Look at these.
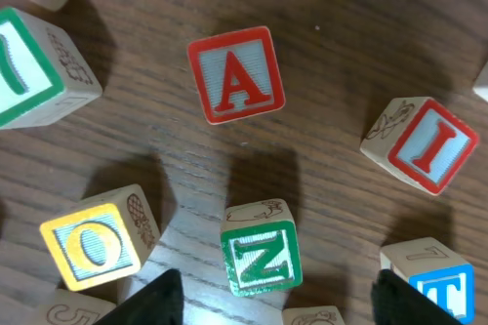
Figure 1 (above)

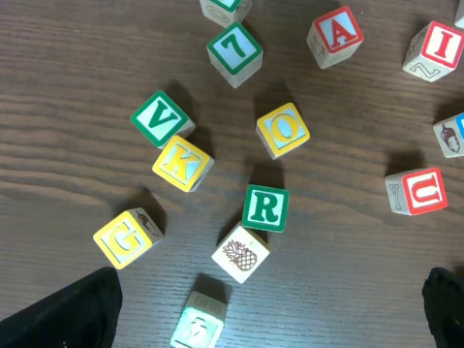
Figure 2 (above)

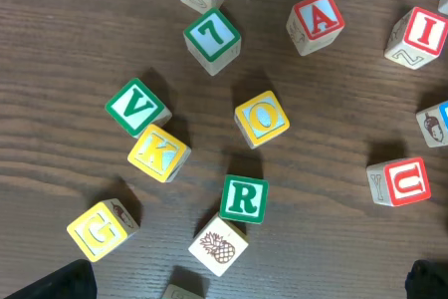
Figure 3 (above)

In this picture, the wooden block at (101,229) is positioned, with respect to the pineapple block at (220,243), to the left.
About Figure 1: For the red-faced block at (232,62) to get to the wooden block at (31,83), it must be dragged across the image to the left.
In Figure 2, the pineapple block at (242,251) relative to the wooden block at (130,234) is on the right.
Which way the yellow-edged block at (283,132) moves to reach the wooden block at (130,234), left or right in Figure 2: left.
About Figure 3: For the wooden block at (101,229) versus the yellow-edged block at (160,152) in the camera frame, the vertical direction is down.
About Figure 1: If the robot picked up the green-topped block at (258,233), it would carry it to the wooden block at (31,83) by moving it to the left in the frame.
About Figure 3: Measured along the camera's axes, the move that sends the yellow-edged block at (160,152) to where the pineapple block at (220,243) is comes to 4.0 cm right, 6.1 cm down and 0.0 cm forward.
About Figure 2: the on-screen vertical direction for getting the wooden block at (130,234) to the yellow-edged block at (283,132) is up
